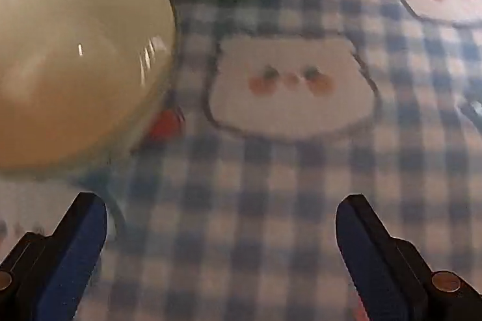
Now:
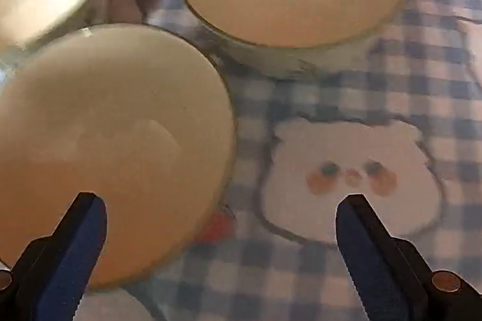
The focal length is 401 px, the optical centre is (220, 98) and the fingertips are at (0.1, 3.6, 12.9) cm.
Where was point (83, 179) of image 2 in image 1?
[47, 85]
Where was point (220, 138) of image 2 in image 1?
[167, 47]
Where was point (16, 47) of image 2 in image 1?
out of view
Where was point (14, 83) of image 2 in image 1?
out of view
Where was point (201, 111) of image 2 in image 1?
[151, 27]
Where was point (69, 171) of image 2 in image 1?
[31, 86]
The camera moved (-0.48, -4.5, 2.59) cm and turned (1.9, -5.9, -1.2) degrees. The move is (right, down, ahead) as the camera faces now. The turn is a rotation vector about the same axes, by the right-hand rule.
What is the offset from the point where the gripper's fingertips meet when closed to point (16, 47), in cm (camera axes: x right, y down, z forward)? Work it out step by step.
In image 1: out of view, so can't triangulate
Depth by eye: about 20.3 cm
Right of the camera: about -11.4 cm
Down from the camera: about -2.9 cm
Offset = (right, down, depth) - fingertips = (-11.4, -2.9, 20.3) - (0.1, 3.6, 12.9) = (-11.5, -6.5, 7.4) cm
Between the fingers? no
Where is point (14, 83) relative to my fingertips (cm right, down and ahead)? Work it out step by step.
In image 1: out of view, so can't triangulate
Depth by eye: about 18.5 cm
Right of the camera: about -10.4 cm
Down from the camera: about -0.7 cm
Offset = (right, down, depth) - fingertips = (-10.4, -0.7, 18.5) - (0.1, 3.6, 12.9) = (-10.5, -4.3, 5.6) cm
Between the fingers? no
